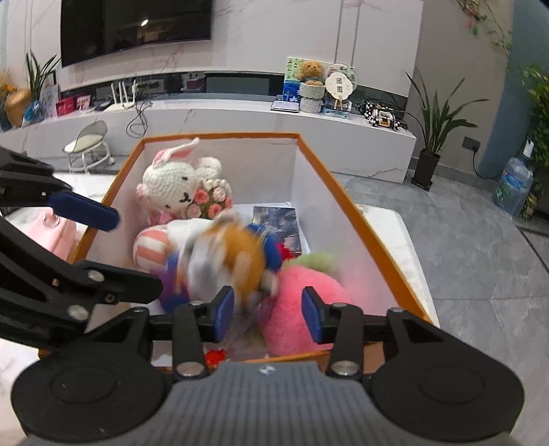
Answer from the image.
nearer to lens (the spot at pixel [464, 218] / the spot at pixel [125, 152]) - the spot at pixel [464, 218]
the spot at pixel [137, 128] observed depth - 1.36 m
measured distance the spot at pixel [464, 218] to the spot at pixel [125, 152] - 2.11 m
depth at the spot at pixel [77, 211] - 0.14 m
the spot at pixel [411, 184] z-depth - 1.49 m
the spot at pixel [289, 272] depth from viewpoint - 0.21 m
camera-to-spot at pixel [350, 25] distance - 1.16 m
